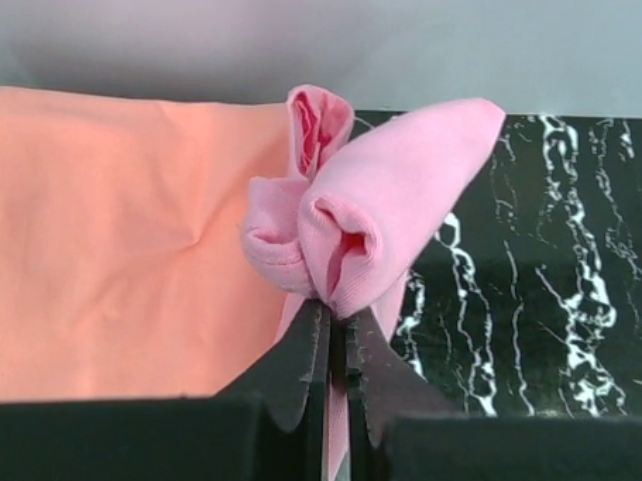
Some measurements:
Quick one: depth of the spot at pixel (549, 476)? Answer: about 3.8 centimeters
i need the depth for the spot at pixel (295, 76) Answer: about 44.2 centimeters
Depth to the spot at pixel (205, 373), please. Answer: about 36.2 centimeters
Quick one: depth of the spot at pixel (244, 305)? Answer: about 37.2 centimeters
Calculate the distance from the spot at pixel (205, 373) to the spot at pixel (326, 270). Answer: about 24.7 centimeters
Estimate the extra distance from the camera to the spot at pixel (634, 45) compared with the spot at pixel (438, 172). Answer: about 26.2 centimeters
